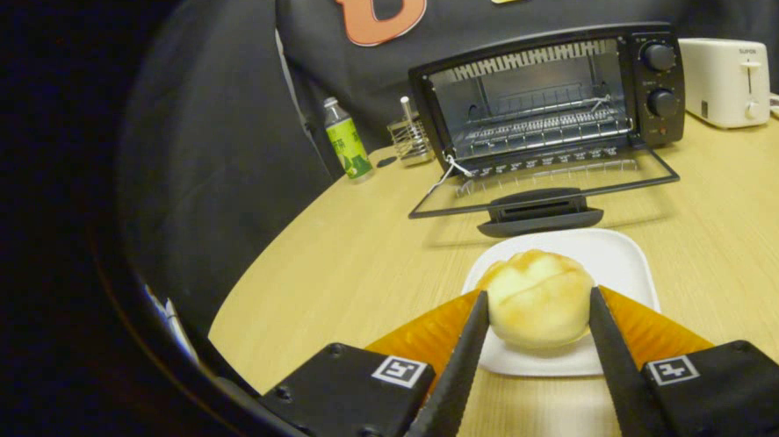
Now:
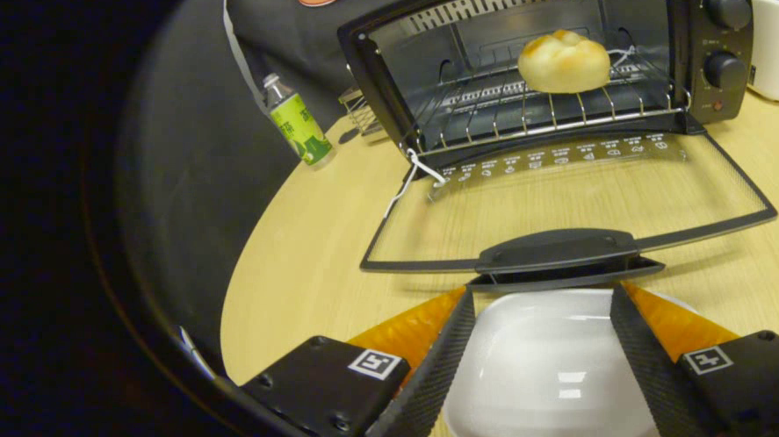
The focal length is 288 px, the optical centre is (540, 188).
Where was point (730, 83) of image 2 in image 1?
[666, 111]
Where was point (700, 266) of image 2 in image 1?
[638, 224]
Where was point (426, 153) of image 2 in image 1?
[460, 159]
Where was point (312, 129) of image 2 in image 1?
[359, 149]
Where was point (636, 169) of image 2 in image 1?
[600, 174]
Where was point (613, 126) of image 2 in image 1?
[582, 144]
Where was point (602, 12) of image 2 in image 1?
[591, 70]
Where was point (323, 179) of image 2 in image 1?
[360, 192]
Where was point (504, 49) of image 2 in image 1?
[516, 100]
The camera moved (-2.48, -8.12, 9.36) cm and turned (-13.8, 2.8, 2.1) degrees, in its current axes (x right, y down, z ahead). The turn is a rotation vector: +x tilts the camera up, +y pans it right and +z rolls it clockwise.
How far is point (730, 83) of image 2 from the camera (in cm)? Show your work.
Match in image 1: (666, 111)
Lens distortion: too large to triangulate
Depth ≈ 17.6 cm
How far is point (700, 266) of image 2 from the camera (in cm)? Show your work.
Match in image 1: (638, 224)
Lens distortion: too large to triangulate
Depth ≈ 15.3 cm
